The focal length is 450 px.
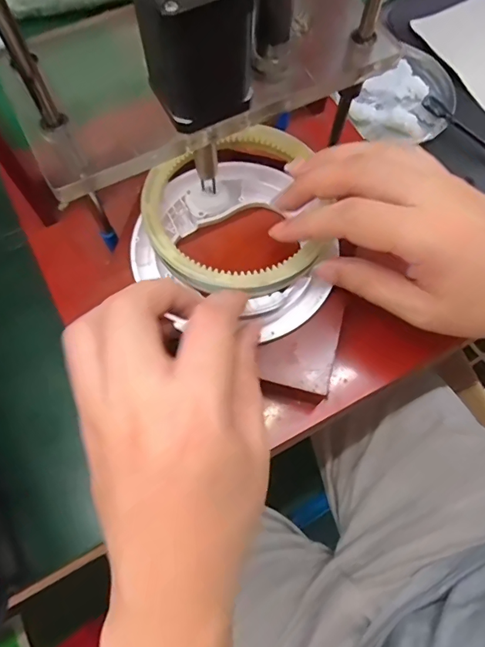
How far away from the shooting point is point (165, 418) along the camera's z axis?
0.18 m

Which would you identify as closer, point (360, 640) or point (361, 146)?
point (361, 146)

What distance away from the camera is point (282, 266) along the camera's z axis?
0.890ft

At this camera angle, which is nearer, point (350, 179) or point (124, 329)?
point (124, 329)

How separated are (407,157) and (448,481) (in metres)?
0.37

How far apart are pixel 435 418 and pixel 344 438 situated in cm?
10.8

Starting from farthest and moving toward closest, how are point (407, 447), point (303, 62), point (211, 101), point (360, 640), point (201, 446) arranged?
point (407, 447) → point (360, 640) → point (303, 62) → point (211, 101) → point (201, 446)

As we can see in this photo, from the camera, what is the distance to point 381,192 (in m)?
0.24

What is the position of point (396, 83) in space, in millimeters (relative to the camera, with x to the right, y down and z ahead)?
(154, -241, 446)

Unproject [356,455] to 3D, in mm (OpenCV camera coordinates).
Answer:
(136, 157, 529)

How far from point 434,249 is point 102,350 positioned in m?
0.16

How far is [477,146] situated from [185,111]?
0.34m

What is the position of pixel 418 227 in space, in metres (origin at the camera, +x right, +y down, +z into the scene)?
(0.087, -0.047, 0.219)

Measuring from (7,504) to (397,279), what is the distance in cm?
30.6

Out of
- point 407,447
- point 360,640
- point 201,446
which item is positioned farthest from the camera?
point 407,447

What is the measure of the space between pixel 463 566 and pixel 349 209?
0.35m

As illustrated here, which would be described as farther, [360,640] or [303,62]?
[360,640]

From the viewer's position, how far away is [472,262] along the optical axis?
214mm

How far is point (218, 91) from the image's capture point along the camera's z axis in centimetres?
20.4

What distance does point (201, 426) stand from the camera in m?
0.18

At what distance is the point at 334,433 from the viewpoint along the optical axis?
21.72 inches

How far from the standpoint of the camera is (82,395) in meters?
0.19

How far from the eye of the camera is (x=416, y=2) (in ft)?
1.66
